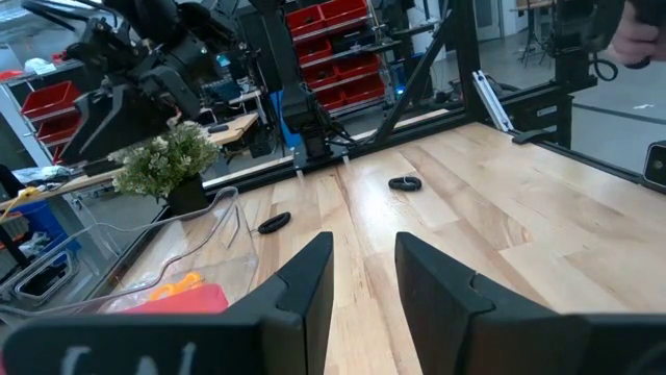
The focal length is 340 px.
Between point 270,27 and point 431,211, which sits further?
point 270,27

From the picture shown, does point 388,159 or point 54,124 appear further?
point 54,124

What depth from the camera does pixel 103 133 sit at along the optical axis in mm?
328

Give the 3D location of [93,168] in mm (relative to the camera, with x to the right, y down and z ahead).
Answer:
(-1454, -133, 1998)

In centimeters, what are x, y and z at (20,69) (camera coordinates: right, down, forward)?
(-333.3, -127.9, 352.6)

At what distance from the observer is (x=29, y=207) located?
8.765 feet

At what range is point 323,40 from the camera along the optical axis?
3.557 m

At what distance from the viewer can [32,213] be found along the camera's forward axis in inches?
105.48

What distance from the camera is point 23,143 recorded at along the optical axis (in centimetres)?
352.2

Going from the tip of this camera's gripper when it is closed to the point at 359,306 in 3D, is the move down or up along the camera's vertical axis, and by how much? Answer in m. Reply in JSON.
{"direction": "down", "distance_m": 0.100}

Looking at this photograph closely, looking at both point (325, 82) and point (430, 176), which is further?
point (325, 82)

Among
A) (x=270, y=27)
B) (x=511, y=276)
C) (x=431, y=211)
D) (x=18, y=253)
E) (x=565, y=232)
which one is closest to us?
(x=511, y=276)

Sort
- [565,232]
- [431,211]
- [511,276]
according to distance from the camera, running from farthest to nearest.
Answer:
1. [431,211]
2. [565,232]
3. [511,276]

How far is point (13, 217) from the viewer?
2.414m

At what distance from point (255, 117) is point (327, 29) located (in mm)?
1633

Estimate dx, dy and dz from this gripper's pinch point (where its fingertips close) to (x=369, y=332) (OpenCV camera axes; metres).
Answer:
(0.022, 0.114, 0.204)

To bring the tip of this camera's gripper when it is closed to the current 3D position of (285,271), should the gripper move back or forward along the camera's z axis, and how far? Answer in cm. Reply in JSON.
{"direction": "back", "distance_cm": 3.2}

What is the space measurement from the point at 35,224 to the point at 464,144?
3.405m

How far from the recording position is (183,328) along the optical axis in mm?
35

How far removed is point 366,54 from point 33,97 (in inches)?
136.32

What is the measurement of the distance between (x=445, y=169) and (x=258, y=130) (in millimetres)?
2070

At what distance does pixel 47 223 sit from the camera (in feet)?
8.912

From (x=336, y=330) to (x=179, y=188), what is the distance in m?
0.470

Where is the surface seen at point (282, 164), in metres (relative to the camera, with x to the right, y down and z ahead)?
(-0.127, -0.063, 0.804)

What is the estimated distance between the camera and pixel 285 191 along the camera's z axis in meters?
0.698

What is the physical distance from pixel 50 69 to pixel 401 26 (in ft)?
12.146

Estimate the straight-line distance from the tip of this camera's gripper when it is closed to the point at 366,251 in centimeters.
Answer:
32.7
